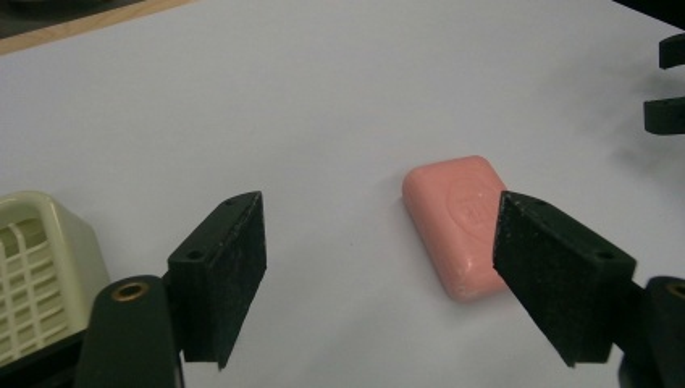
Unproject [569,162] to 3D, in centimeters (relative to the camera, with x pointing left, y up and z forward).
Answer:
(-15.9, 2.2, 24.5)

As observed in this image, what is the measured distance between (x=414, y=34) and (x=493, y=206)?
0.698ft

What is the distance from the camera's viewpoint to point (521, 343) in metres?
0.174

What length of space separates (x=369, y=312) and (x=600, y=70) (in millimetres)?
301

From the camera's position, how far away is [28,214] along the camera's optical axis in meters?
0.178

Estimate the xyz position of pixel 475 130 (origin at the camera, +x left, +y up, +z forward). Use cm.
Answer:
(-9.9, 4.8, 26.0)

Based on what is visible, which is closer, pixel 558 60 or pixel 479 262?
pixel 479 262

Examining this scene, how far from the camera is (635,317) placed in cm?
6.4

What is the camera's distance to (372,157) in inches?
9.48

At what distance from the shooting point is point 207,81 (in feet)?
0.920

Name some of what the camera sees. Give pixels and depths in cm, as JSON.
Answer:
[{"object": "dish", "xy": [41, 280], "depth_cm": 16.7}, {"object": "soap", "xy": [454, 222], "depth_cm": 18.1}]

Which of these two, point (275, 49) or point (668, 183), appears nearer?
point (668, 183)

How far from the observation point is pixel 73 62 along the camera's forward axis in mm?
289

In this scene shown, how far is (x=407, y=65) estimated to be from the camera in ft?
0.992

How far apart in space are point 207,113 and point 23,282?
14.7 cm

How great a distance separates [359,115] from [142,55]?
19.5cm

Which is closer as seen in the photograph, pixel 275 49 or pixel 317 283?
pixel 317 283

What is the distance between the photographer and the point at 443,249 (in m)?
0.178
